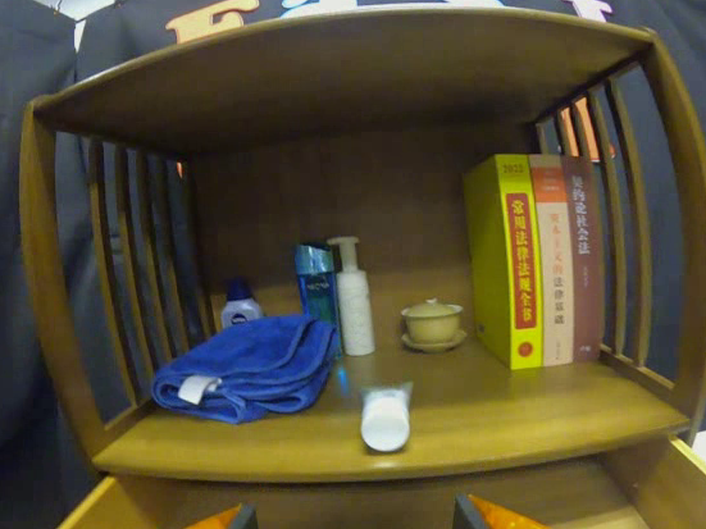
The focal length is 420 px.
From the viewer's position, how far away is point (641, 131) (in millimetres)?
679

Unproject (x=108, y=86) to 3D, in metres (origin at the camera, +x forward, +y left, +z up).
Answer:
(0.307, 0.219, 0.203)

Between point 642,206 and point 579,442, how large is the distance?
0.834ft

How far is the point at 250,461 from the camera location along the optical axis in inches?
11.07

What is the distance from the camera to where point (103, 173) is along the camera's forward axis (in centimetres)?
43.1

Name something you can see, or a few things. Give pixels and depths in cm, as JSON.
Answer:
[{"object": "countertop", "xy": [495, 416], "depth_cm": 32.0}, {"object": "saucer", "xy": [433, 347], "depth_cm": 52.4}, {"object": "top shelf", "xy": [341, 71], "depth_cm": 37.8}, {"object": "blue cap", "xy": [240, 304], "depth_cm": 58.6}, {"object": "taller blue bottle", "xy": [317, 281], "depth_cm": 55.2}, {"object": "folded blue towel", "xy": [251, 368], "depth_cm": 38.6}]

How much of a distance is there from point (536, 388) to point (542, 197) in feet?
0.76

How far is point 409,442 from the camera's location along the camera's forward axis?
0.961 ft

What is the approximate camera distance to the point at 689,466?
20.8 centimetres

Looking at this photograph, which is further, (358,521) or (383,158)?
(383,158)

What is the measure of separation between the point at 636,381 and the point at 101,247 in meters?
0.59

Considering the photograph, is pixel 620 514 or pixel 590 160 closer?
pixel 620 514

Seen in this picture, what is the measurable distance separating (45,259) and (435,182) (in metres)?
0.50

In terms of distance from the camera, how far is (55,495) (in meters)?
0.63

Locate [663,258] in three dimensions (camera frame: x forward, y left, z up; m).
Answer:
(0.692, -0.628, 0.052)

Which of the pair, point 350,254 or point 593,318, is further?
point 350,254

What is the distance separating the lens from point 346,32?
0.29 meters

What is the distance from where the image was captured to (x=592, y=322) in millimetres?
423
